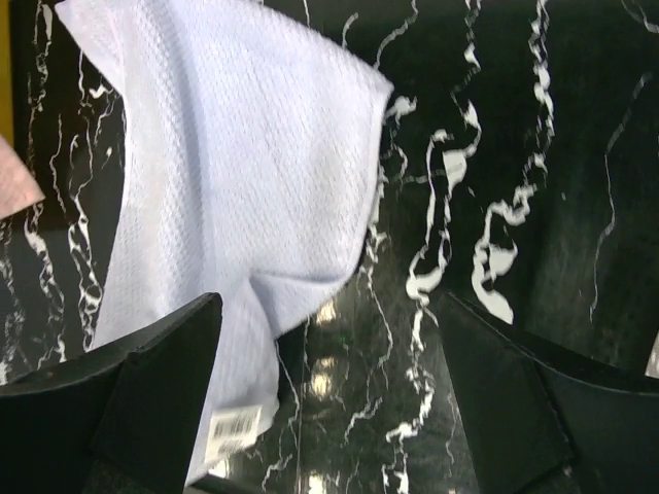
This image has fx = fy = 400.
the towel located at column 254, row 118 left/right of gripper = Left
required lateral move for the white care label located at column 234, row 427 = Left
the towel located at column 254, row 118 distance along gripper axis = 0.16 m
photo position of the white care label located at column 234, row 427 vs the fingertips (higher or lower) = Lower
